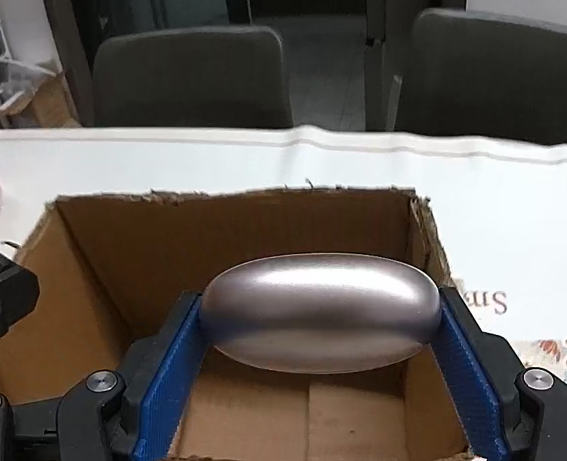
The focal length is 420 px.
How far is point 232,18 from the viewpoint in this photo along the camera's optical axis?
134.7cm

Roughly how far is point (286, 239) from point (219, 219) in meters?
0.040

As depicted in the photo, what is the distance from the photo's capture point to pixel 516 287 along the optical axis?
33.3cm

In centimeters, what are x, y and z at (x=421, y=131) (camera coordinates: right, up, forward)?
(23.2, 16.5, 66.8)

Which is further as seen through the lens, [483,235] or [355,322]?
[483,235]

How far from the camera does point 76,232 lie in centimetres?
25.8

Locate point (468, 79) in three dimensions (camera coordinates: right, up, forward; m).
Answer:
(0.298, 0.240, 0.604)

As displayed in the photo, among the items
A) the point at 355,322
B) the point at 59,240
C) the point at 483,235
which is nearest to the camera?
the point at 355,322

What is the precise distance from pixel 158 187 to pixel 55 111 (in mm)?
1432

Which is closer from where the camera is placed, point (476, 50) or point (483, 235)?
point (483, 235)

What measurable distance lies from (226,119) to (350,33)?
2473 mm

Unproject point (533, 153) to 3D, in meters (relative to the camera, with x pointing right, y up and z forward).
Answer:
(0.315, 0.091, 0.460)

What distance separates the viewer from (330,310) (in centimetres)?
9.3

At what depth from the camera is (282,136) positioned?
0.545m

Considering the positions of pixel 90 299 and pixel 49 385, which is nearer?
pixel 49 385

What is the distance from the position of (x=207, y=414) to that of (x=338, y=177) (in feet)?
0.966

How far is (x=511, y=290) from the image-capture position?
13.10 inches

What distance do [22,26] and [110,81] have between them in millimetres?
1266

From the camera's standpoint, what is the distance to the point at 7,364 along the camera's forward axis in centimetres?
18.7

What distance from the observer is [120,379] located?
0.253ft

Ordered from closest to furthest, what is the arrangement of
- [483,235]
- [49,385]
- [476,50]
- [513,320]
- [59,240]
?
[49,385] → [59,240] → [513,320] → [483,235] → [476,50]

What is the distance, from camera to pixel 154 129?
60.2 centimetres

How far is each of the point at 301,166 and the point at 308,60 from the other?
2.130 metres
